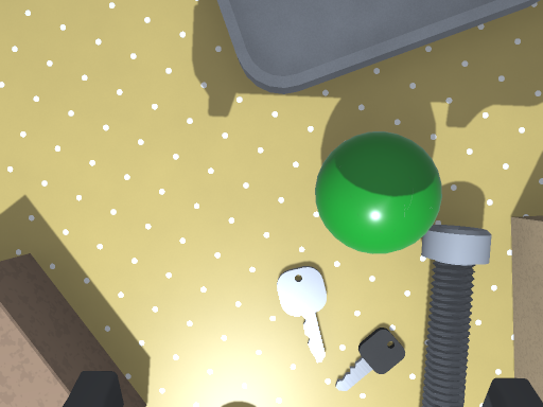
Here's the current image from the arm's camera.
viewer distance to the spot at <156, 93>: 0.218 metres.
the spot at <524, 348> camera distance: 0.207 metres.
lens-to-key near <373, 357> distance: 0.217 metres.
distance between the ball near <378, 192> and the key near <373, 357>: 0.105 metres.
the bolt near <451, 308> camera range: 0.194 metres.
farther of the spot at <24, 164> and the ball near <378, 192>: The spot at <24, 164>.
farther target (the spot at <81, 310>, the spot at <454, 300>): The spot at <81, 310>.
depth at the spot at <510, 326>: 0.217 metres.
